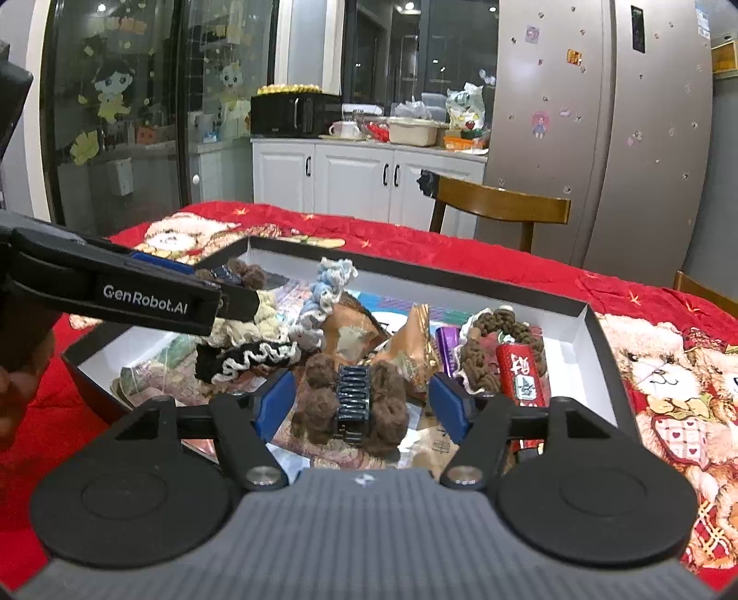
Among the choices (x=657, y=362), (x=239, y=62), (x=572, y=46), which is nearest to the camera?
(x=657, y=362)

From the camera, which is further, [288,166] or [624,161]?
[288,166]

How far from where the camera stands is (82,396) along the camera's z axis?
0.518ft

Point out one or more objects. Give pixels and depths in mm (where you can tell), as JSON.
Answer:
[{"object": "brown braided scrunchie", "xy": [503, 337]}, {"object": "red snack bar", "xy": [524, 376], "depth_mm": 174}, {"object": "black white-trimmed scrunchie", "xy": [249, 363], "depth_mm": 173}]

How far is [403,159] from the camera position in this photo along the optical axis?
157.8 cm

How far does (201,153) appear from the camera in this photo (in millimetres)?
1701

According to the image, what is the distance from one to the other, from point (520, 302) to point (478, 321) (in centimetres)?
6.6

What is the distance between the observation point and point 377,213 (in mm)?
1754

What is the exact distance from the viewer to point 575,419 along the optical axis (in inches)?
2.92

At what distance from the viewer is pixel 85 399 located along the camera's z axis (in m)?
0.157

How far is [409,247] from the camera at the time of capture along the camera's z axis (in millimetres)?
421

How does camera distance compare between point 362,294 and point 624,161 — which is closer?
point 362,294

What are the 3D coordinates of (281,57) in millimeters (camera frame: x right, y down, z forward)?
(-568, -1598, 1872)

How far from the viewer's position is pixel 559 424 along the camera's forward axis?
7.0cm

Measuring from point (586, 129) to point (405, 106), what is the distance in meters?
0.904

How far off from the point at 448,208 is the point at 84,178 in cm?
172.9

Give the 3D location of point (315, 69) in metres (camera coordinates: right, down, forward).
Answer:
(-0.332, -1.481, 1.897)

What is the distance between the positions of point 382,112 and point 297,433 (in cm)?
208.4
